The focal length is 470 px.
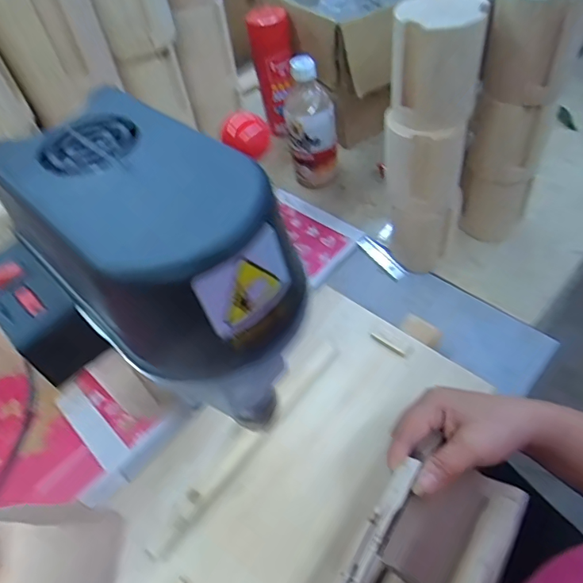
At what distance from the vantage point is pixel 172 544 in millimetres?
407

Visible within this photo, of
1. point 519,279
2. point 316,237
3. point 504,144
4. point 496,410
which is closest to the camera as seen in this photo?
point 496,410

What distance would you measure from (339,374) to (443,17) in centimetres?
33.8

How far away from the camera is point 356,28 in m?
0.57

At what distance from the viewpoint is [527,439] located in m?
0.35

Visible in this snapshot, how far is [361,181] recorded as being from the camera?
708mm

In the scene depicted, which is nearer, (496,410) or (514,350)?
(496,410)

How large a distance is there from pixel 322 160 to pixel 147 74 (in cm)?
29.9

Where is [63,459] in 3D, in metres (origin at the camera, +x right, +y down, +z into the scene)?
(-0.232, 0.170, 0.496)

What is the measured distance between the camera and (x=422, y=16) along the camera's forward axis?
384 mm

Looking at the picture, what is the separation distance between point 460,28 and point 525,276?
316 millimetres

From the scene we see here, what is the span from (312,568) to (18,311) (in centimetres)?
28.8

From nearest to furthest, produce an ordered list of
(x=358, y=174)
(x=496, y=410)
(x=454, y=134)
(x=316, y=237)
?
(x=496, y=410), (x=454, y=134), (x=316, y=237), (x=358, y=174)

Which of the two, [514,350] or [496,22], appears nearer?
[496,22]

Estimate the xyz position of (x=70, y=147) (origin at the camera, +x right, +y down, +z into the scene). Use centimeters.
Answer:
(-10.5, -6.9, 21.8)

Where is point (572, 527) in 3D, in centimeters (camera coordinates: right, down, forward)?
(31.7, 26.3, 55.0)

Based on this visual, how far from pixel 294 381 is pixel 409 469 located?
5.89 inches

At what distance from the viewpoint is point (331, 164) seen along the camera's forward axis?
0.68 m

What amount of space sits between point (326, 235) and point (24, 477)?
440 millimetres

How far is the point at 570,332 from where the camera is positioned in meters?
1.26

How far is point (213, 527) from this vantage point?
412 mm

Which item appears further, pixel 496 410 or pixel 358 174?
pixel 358 174

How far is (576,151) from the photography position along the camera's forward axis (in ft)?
2.19
